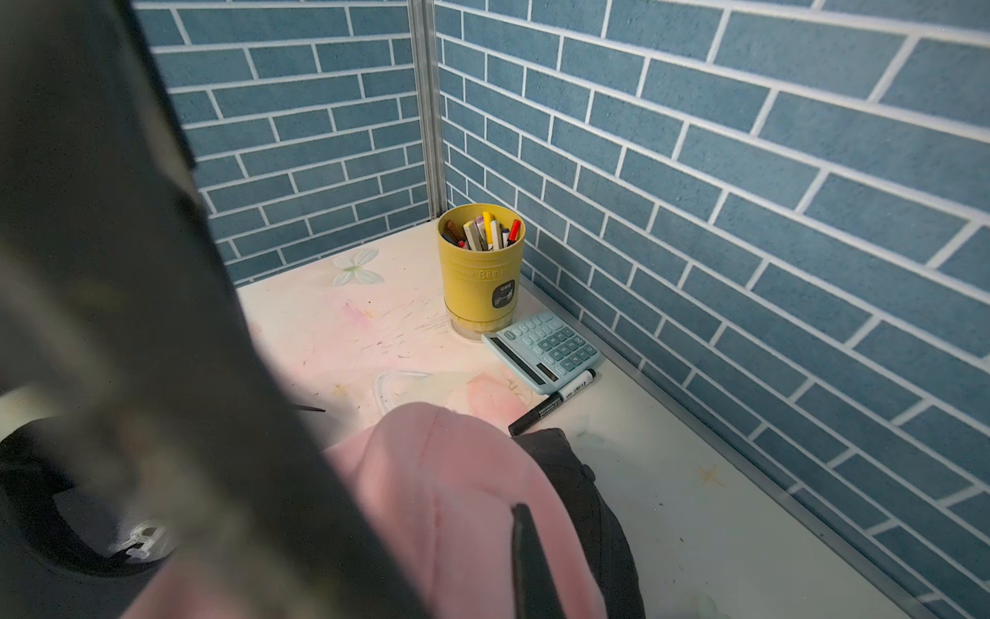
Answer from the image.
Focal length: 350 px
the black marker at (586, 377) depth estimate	47.9 cm
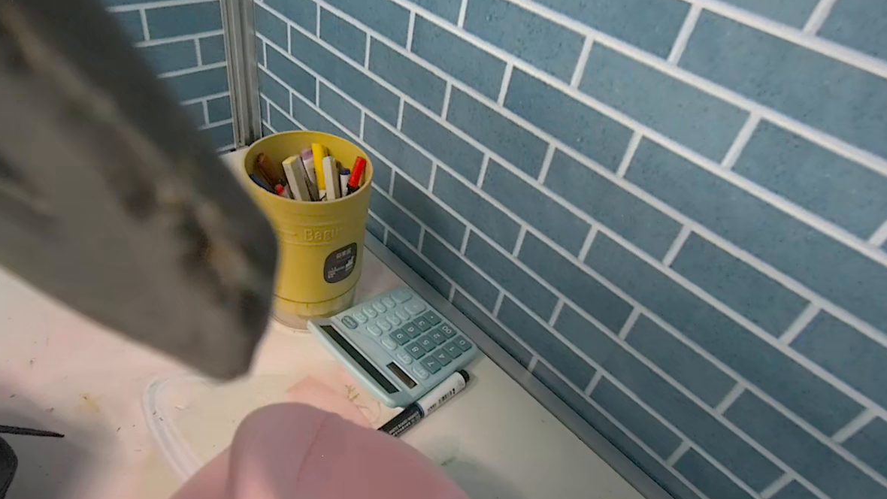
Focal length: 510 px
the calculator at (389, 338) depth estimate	51.8 cm
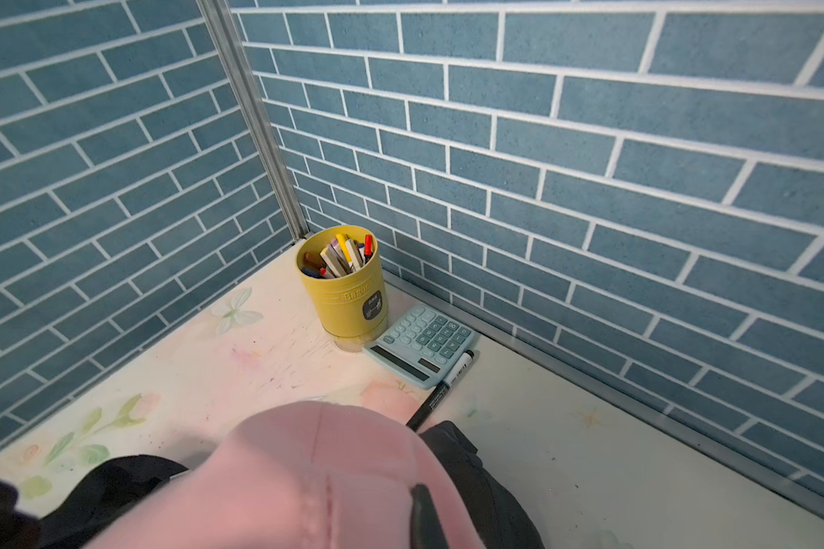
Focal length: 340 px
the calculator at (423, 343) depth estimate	51.8 cm
